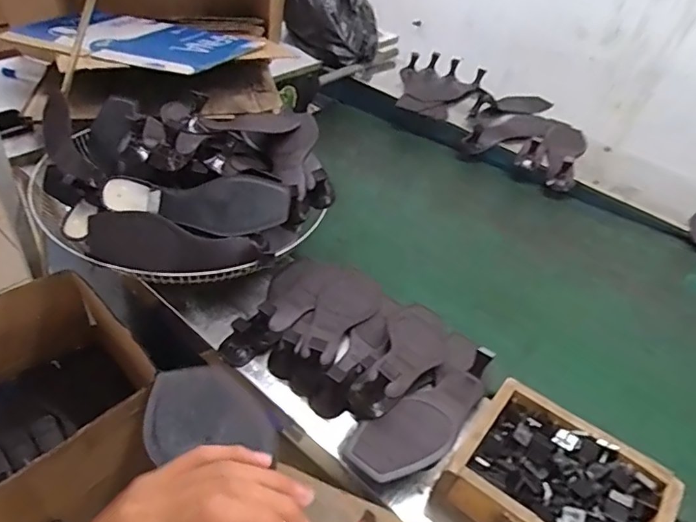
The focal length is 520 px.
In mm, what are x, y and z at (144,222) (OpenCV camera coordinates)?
(-249, -47, 607)

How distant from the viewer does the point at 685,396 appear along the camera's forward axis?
2.310 ft

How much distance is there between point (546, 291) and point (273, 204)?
0.459 m

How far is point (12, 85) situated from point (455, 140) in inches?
38.36

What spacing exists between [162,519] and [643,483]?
19.29 inches

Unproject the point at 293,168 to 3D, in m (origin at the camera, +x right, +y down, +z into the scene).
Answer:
(-0.085, -0.138, 0.779)

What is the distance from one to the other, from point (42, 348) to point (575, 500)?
0.857 m

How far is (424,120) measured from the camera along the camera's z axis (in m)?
1.184

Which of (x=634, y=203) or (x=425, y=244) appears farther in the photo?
(x=634, y=203)

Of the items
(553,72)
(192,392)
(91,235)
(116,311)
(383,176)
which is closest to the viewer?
(192,392)

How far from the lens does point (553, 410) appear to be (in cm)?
57.3

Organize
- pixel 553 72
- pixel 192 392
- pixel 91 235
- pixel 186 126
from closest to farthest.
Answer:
pixel 192 392
pixel 91 235
pixel 186 126
pixel 553 72

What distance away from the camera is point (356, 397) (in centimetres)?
53.8

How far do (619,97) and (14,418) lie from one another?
1.938m

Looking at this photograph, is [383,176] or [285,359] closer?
[285,359]

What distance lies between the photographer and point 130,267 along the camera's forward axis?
2.012ft

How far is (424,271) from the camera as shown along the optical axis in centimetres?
84.1

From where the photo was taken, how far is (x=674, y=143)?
1.810 meters

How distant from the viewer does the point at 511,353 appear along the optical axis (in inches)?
29.99

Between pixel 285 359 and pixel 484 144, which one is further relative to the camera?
pixel 484 144

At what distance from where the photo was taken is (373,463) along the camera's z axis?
50.1cm

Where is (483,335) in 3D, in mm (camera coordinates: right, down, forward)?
(190, 109, 775)

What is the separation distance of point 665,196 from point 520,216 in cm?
27.3
